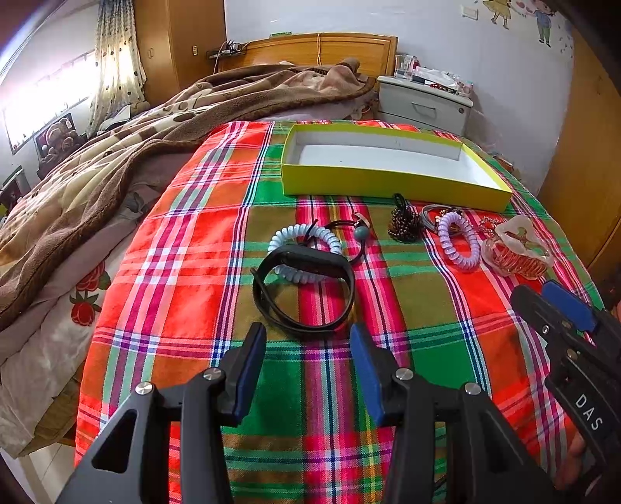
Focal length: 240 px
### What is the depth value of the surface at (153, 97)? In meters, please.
1.464 meters

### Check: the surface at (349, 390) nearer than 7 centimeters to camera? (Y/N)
N

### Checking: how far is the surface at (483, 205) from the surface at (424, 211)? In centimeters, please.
10.2 centimeters

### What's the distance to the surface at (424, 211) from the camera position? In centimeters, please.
20.7 centimeters

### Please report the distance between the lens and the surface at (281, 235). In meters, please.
0.181 meters

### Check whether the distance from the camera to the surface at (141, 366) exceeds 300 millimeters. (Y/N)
N

